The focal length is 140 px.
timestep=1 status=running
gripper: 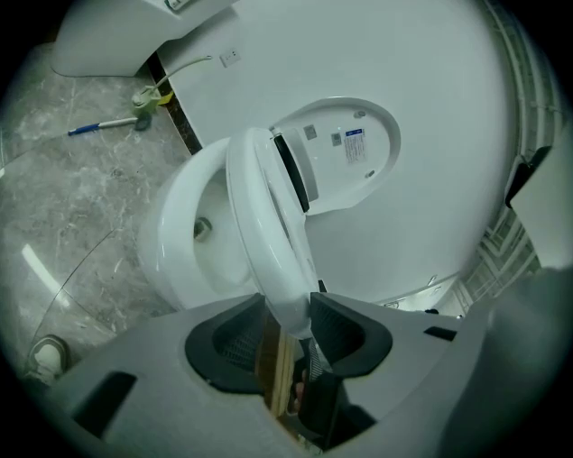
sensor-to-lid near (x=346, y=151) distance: 19 in
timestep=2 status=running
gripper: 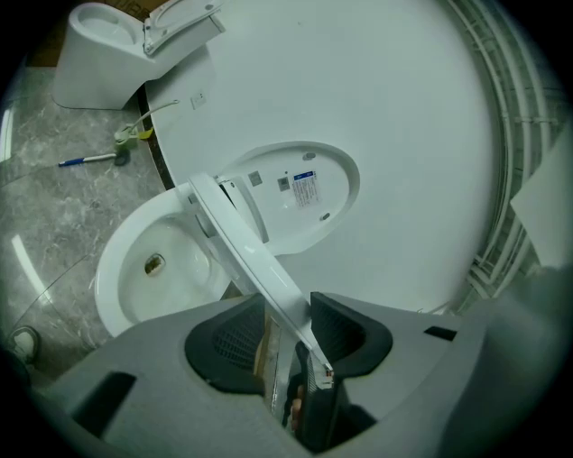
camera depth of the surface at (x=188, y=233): 19 in
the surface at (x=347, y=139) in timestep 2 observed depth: 19 in
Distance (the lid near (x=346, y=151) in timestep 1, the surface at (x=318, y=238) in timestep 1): 22 in
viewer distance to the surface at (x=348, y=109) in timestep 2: 16 in
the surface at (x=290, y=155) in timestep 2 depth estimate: 18 in
